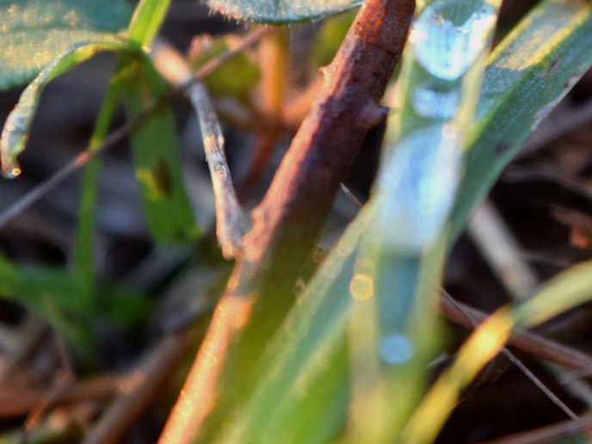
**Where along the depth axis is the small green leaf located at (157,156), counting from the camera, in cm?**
12.2

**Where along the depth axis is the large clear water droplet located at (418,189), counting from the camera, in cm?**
9.3

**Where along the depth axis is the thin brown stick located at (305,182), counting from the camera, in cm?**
10.1

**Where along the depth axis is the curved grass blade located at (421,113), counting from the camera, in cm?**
9.6

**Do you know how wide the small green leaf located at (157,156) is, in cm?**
0.4

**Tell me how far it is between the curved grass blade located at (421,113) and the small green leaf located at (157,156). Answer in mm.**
34

